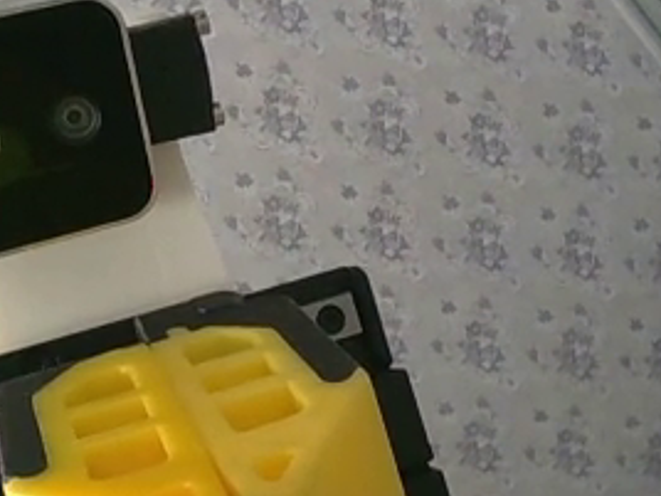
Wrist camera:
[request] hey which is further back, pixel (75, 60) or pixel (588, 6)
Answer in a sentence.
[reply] Pixel (588, 6), it's more distant.
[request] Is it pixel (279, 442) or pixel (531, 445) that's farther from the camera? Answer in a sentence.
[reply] Pixel (531, 445) lies farther out.
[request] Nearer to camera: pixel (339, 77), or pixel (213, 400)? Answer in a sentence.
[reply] Pixel (213, 400) is nearer the lens.
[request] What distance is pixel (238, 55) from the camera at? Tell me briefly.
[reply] About 76 centimeters from the camera.
